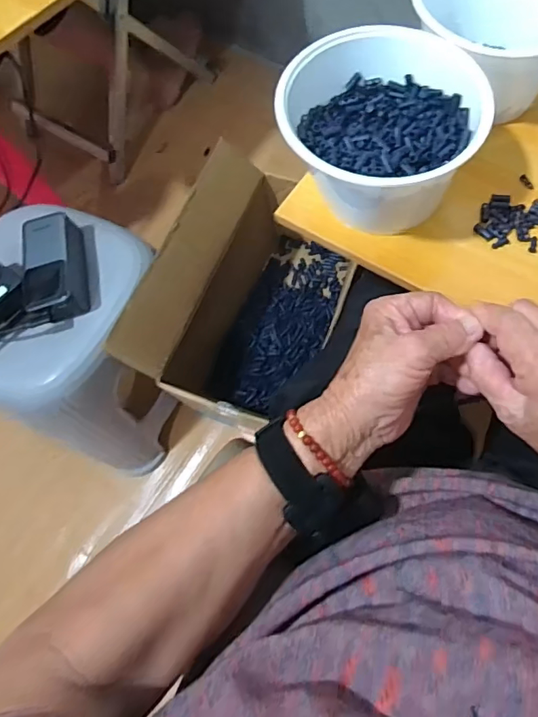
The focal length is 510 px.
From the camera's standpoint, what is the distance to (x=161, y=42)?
3.209 feet

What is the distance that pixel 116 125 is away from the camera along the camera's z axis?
1.040 metres

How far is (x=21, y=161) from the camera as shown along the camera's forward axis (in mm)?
843

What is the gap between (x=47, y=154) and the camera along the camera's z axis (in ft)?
3.593

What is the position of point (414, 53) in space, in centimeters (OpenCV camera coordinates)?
(12.9, -27.5, 38.8)

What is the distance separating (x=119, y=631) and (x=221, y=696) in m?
0.070

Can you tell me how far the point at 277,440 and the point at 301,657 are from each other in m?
0.115

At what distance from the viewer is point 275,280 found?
3.254 ft

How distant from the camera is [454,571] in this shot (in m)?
0.319

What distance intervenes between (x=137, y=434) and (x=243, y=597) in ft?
1.732

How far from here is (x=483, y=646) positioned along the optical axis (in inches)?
10.56

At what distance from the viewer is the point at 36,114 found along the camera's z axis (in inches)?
43.91

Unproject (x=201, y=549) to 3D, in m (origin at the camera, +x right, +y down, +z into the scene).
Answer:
(-0.029, 0.096, 0.335)

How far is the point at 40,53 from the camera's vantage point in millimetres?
1021

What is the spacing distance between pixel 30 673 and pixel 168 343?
48.4 centimetres

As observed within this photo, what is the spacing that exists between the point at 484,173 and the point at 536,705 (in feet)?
1.279

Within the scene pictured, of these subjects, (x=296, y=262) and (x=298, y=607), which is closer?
(x=298, y=607)

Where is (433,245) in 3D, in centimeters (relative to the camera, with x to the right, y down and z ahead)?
(15.8, -11.1, 44.8)

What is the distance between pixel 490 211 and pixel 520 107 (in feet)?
0.428
